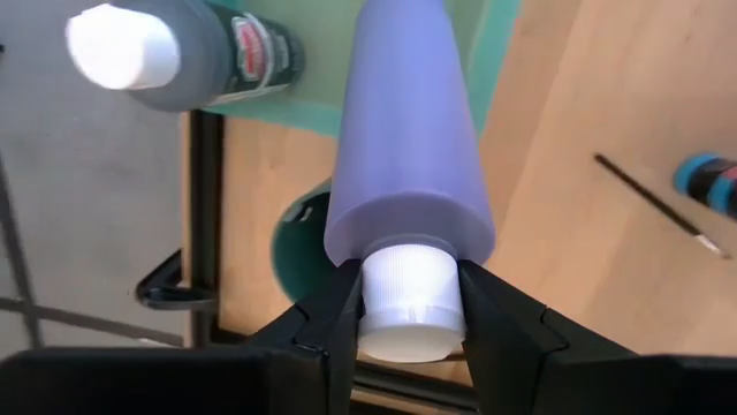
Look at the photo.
Sweeping your gaze up the frame from its lower edge, which would you notice first, the purple bottle at pixel x=410, y=224 or the ribbed white cap at pixel x=412, y=323? Format: JSON
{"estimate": "the ribbed white cap"}
Which of the ribbed white cap at pixel x=412, y=323 or the purple bottle at pixel x=410, y=224 survives longer if the picture is cropped downward from its top? Format: JSON
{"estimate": "the ribbed white cap"}
